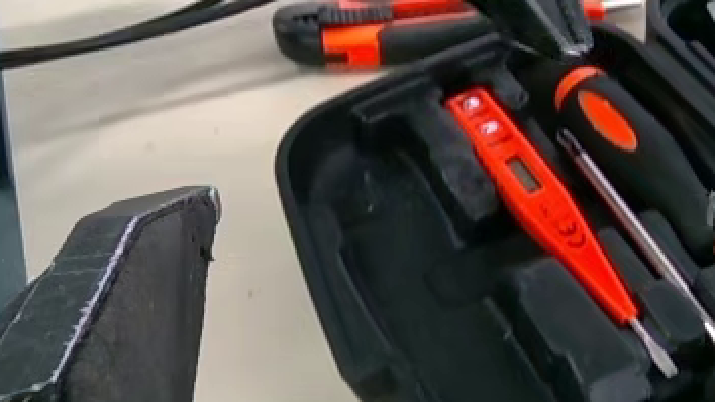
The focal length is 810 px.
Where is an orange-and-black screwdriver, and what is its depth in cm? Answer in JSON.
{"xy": [532, 192], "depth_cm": 25.8}
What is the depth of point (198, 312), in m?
0.097
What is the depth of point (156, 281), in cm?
7.8
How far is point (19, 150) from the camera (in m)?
0.325
